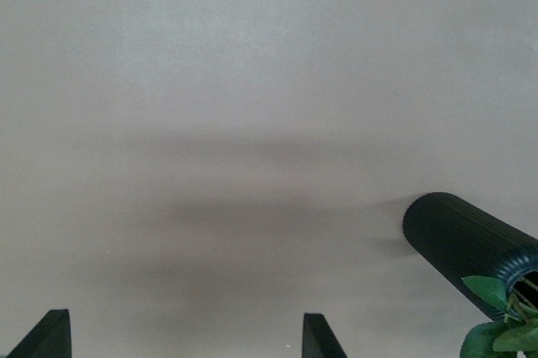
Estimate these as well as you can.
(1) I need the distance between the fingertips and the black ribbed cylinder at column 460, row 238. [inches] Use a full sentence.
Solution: The black ribbed cylinder at column 460, row 238 is located 16.3 inches from the end effector's fingertips.
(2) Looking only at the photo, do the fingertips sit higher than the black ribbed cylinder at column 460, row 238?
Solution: No.
